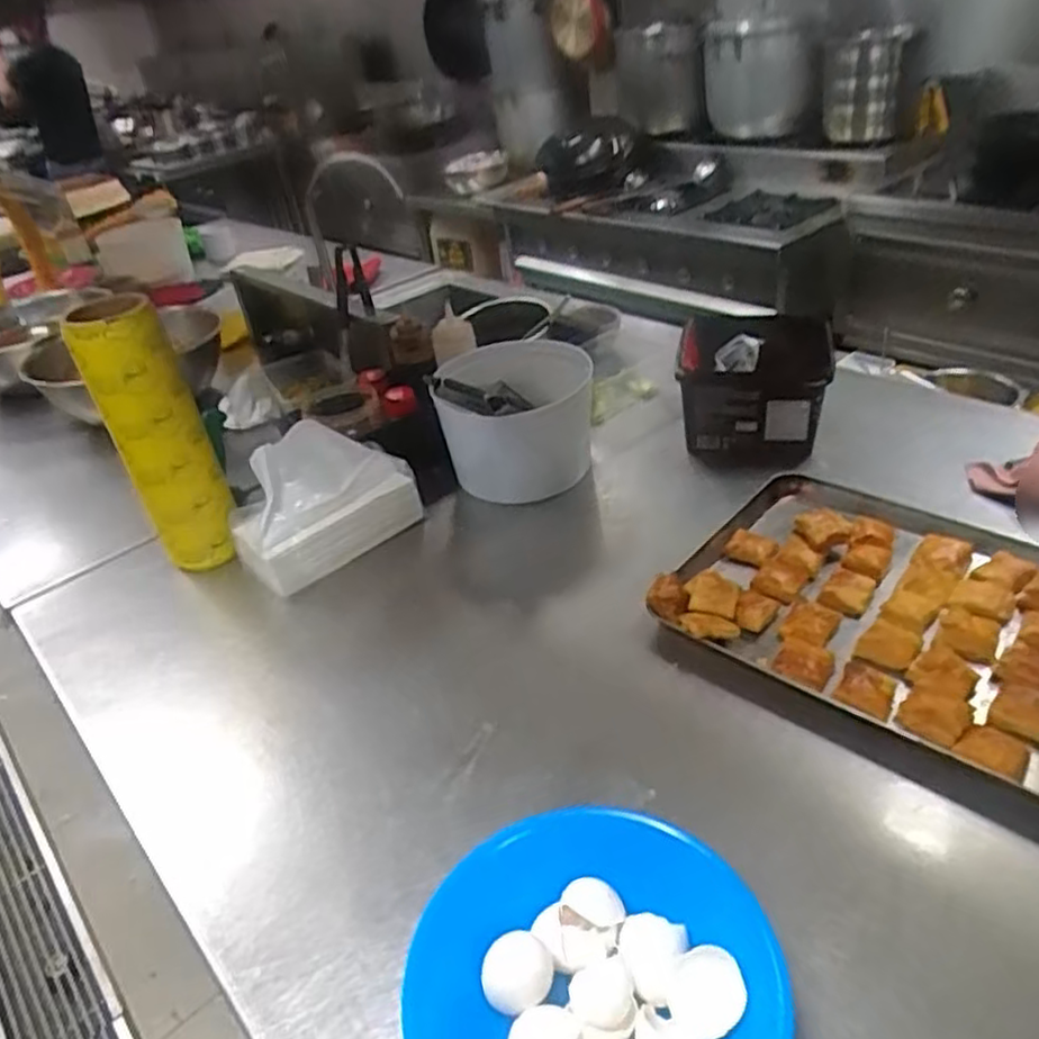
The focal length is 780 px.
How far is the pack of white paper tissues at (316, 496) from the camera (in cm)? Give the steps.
Endpoints: (239, 559), (404, 461)
Actual size ~ 22.6 cm
Size in the image = sqrt((404 - 239)**2 + (559 - 461)**2) = 192 px
Depth = focal length * actual size / size in the image = 780 * 22.6 / 192 = 91.8 cm
